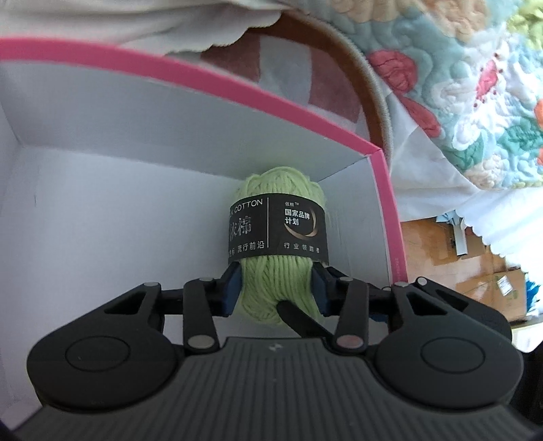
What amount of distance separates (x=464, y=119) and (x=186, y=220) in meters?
0.258

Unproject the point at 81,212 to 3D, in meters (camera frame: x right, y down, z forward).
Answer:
(-0.137, 0.001, 0.144)

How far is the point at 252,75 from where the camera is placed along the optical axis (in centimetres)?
23.6

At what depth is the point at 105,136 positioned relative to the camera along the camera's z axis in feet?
0.477

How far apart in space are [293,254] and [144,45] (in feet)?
0.688

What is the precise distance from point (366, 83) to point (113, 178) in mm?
215

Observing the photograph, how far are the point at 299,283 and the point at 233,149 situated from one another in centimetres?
10.4

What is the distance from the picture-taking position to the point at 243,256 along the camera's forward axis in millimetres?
150

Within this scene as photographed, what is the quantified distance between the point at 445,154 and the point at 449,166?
0.020 m

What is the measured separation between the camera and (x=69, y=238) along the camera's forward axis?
134mm

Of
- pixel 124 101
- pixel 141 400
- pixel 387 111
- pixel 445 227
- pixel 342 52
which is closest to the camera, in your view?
pixel 141 400

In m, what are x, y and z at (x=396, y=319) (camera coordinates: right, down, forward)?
(0.042, 0.037, 0.073)

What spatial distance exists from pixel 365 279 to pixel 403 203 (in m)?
0.174

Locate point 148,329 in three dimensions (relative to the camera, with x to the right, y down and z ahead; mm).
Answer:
(-36, 34, 61)

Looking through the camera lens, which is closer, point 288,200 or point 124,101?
point 124,101

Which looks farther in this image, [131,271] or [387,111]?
[387,111]

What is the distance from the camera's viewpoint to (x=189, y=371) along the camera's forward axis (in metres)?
0.049

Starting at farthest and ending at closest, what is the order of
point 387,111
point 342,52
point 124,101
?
1. point 387,111
2. point 342,52
3. point 124,101

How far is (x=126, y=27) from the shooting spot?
144 millimetres

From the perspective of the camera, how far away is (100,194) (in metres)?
0.156

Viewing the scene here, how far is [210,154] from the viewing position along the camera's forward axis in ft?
0.606

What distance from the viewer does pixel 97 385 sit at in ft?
0.121

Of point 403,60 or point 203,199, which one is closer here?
point 403,60
